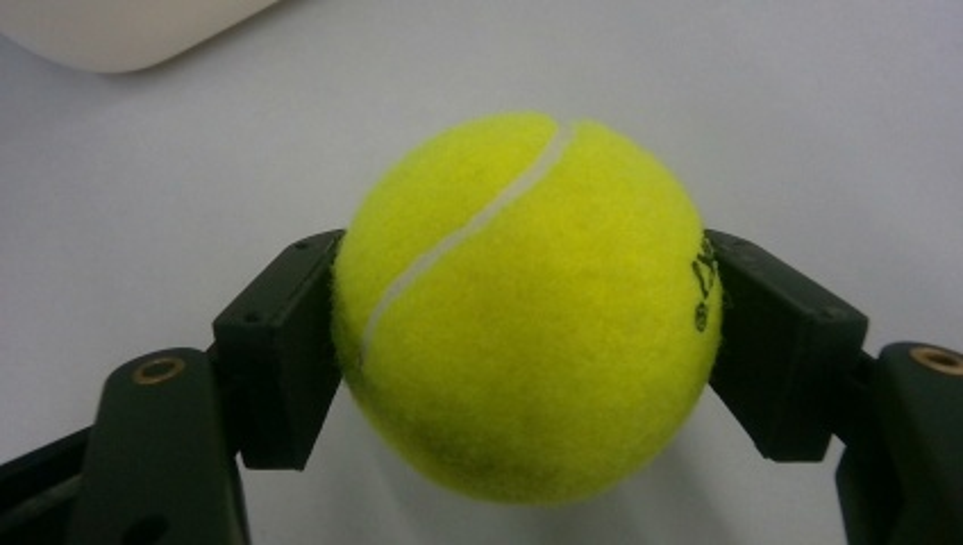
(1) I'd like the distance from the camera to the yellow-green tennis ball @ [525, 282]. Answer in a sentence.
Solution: The camera is 6.8 centimetres from the yellow-green tennis ball @ [525, 282].
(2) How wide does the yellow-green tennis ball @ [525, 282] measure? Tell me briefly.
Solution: Probably around 6.2 centimetres.
